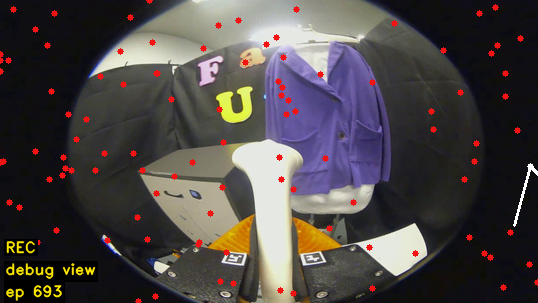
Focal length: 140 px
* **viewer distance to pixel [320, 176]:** 44.4 centimetres.
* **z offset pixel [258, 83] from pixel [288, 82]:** 58.5 centimetres.
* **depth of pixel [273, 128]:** 48.1 centimetres.
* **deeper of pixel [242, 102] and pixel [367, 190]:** Pixel [242, 102].
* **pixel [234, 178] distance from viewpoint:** 38.2 centimetres.
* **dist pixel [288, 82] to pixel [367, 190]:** 50.9 centimetres.
